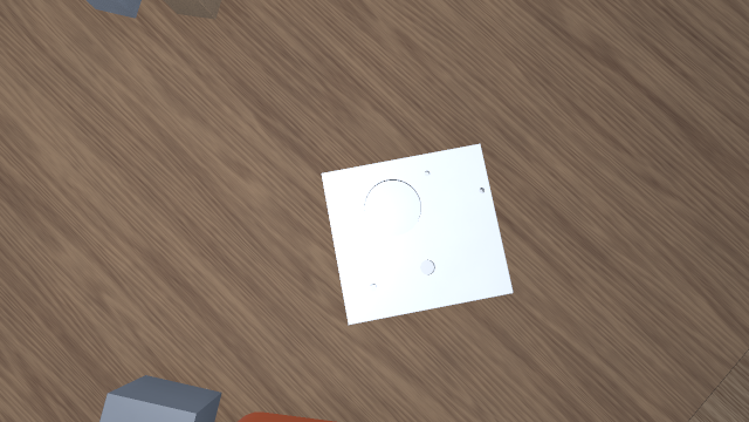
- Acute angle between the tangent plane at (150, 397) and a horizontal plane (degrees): 88
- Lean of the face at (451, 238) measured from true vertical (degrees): 90
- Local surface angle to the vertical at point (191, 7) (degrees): 0
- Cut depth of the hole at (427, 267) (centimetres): 0.8
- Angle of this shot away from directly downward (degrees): 7
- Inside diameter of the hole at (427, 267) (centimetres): 1.4
